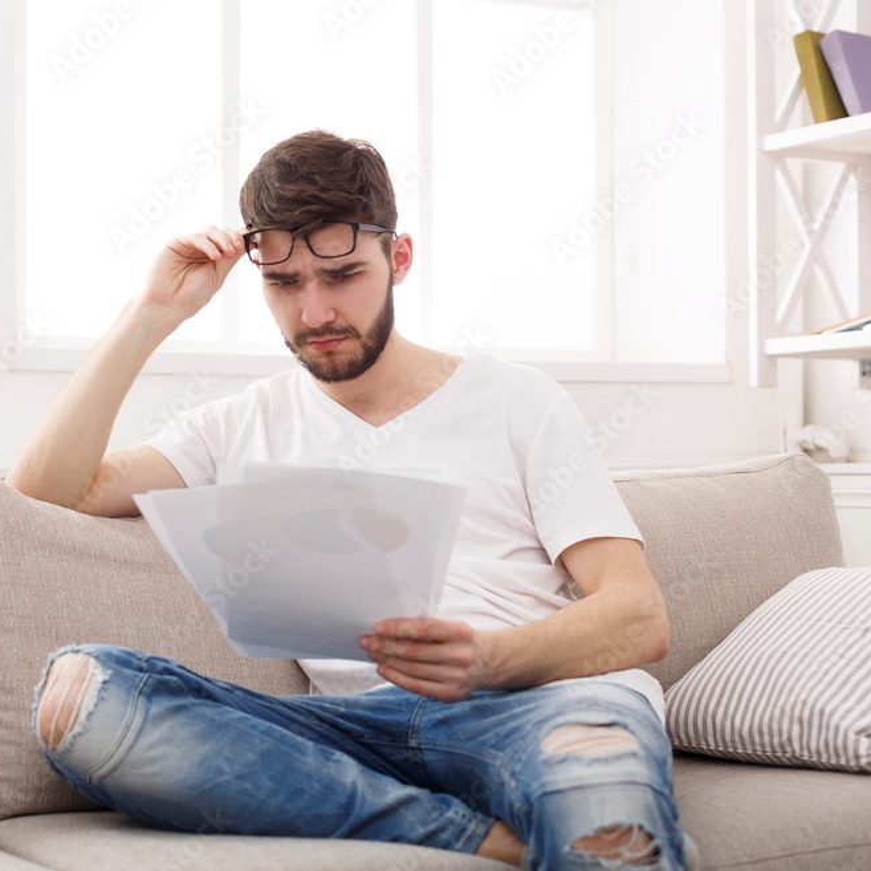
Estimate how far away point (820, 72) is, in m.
2.846
